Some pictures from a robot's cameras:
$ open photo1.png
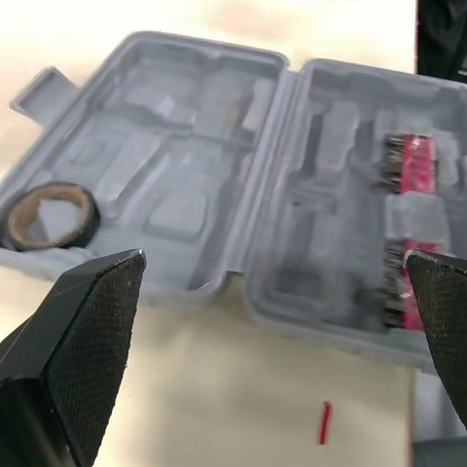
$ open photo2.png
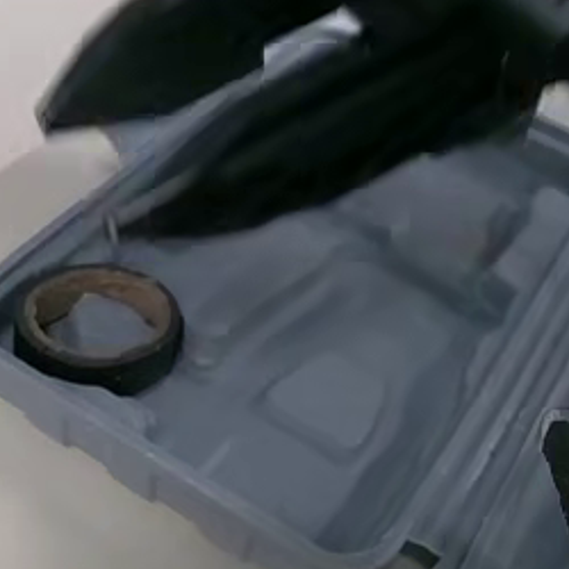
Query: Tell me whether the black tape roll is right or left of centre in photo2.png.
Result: Left.
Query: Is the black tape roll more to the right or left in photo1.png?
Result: Left.
